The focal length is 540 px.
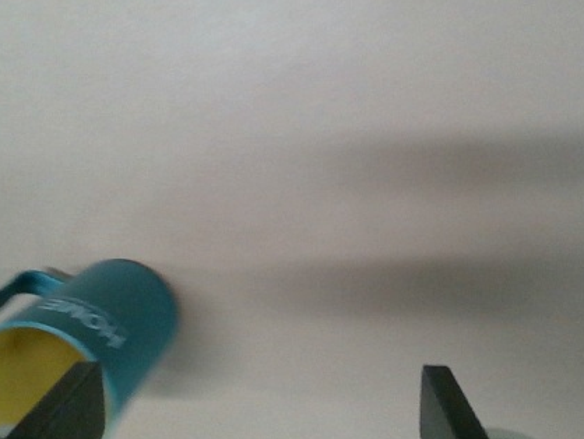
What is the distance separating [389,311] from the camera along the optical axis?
33.5cm

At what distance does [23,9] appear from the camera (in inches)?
12.54

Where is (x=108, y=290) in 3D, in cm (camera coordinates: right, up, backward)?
(-10.6, -4.0, -31.9)

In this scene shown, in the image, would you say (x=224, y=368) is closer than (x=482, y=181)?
No

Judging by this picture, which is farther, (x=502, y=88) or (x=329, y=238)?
(x=329, y=238)

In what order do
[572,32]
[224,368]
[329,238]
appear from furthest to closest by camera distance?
1. [224,368]
2. [329,238]
3. [572,32]

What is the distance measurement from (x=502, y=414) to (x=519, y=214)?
0.129 m

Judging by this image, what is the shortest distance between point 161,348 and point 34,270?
10.6cm

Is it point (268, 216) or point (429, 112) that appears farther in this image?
point (268, 216)

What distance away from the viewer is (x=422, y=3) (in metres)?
0.282

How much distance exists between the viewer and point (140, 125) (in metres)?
0.327

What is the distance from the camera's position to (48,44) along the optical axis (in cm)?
32.2

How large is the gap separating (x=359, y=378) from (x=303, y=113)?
0.171 meters

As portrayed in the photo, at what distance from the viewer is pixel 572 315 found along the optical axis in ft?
1.038

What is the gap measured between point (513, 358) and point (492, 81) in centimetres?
16.6

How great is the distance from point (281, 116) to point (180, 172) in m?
0.072

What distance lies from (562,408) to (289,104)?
0.248m

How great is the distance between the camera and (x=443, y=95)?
293mm

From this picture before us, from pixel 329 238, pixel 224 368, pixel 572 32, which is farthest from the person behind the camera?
pixel 224 368

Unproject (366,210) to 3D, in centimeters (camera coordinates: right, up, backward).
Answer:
(4.4, 0.6, -31.9)

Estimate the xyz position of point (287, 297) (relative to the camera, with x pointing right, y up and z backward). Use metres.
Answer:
(-0.003, -0.048, -0.344)

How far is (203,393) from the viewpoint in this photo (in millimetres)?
374

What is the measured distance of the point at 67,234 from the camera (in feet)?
1.170
